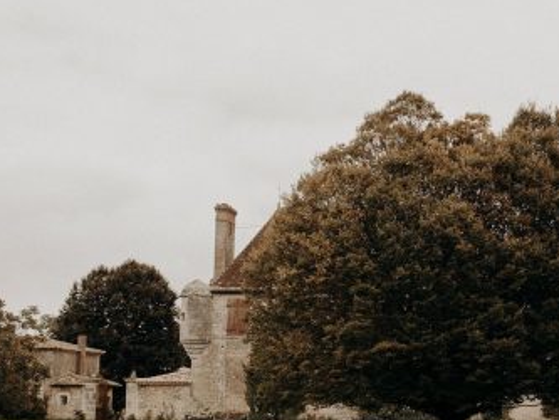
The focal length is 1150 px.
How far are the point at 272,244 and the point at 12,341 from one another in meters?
22.7

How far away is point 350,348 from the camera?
126 feet

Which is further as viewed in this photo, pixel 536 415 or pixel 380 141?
pixel 536 415

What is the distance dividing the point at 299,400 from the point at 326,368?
2.42 metres

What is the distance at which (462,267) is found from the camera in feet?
124

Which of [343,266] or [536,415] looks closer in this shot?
[343,266]

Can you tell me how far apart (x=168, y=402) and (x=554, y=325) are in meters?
43.5

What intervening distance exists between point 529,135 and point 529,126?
808mm

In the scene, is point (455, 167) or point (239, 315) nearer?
point (455, 167)

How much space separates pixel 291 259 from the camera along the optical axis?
4031 cm

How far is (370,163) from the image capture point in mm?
41443

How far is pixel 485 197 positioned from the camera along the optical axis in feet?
131

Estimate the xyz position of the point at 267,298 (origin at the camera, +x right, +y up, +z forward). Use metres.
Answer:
(-0.39, -3.19, 42.08)

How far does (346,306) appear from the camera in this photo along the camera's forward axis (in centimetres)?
3927

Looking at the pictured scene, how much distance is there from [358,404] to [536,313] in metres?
7.27

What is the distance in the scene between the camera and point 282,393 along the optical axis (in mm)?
40757

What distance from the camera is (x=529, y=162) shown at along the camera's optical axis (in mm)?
39802

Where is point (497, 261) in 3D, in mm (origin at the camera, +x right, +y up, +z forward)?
(7324, -1726, 38264)

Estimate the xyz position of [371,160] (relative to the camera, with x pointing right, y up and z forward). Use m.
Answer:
(3.35, 1.79, 41.75)

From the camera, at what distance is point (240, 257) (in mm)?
77982

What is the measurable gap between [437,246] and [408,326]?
2.82 m
